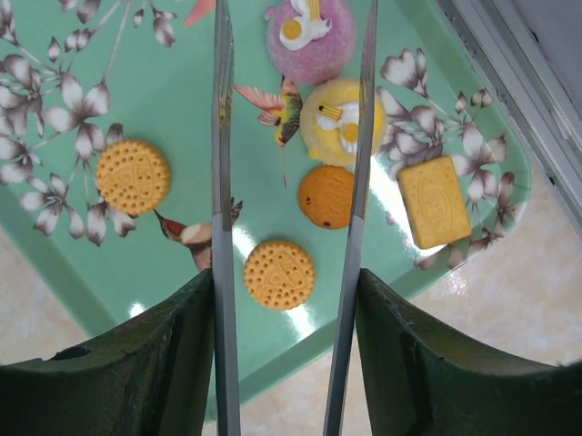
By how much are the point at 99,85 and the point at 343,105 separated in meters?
0.163

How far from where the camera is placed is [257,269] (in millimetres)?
264

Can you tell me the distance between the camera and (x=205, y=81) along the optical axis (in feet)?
0.848

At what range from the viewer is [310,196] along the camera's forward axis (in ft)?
0.853

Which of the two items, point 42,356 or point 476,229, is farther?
point 42,356

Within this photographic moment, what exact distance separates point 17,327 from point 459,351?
1.081 ft

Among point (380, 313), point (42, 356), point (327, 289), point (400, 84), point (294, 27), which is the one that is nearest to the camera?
point (380, 313)

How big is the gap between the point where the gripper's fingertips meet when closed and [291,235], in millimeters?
122

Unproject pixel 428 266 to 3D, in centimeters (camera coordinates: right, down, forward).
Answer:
(9.3, 3.3, 26.4)

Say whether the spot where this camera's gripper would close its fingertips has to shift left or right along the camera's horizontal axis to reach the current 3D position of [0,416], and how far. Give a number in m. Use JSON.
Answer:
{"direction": "left", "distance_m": 0.029}

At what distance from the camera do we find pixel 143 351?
0.073 m

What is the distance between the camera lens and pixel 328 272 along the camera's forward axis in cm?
27.3

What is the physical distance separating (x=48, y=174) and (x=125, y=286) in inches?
3.67

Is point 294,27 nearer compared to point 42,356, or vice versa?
point 294,27

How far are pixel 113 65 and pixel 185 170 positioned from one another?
83mm

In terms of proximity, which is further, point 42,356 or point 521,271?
point 42,356

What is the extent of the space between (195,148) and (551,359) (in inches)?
11.59

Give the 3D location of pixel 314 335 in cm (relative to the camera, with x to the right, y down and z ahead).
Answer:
(1.7, 8.4, 28.0)

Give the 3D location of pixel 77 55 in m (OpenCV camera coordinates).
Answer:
(-0.141, -0.107, 0.260)

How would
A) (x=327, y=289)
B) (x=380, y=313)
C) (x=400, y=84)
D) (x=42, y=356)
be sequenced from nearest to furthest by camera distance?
(x=380, y=313), (x=400, y=84), (x=327, y=289), (x=42, y=356)

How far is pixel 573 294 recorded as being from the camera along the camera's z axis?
0.889ft

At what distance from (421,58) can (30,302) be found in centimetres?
32.5

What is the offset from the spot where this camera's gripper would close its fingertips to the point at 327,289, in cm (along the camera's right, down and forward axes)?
(2.7, 2.9, 12.6)

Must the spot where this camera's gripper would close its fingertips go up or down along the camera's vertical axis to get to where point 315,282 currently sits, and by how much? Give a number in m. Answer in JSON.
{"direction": "down", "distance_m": 0.022}

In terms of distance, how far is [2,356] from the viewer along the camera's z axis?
29.9cm

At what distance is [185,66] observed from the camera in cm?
25.8

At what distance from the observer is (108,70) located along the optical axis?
26.1cm
